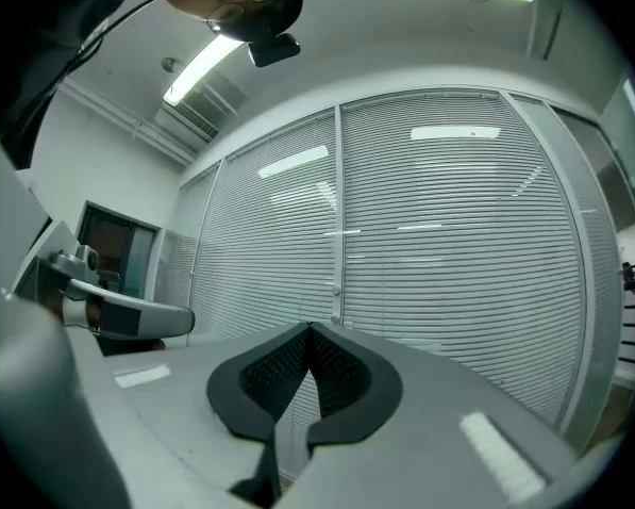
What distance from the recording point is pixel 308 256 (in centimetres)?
64.5

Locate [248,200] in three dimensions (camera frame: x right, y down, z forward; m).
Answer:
(-0.401, -0.311, 0.859)

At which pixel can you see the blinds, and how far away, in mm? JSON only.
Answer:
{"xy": [462, 259], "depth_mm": 399}

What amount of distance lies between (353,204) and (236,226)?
0.658 m

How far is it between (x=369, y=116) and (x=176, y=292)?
1781 mm

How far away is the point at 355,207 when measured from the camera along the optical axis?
0.590 metres

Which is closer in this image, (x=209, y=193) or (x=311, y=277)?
(x=311, y=277)

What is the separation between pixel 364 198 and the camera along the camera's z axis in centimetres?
58.2

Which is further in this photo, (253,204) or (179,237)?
(179,237)

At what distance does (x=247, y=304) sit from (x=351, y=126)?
3.360ft

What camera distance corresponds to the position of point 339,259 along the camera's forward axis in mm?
573

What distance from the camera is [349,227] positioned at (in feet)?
1.915

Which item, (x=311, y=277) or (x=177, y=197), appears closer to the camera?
(x=311, y=277)

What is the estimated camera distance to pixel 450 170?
447mm

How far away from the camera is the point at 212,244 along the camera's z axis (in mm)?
928

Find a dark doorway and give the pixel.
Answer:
(113, 247)

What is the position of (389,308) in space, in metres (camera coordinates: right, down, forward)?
(0.230, 0.172, 0.474)

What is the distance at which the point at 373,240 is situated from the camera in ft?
1.769

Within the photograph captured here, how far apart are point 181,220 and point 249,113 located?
1.230 m
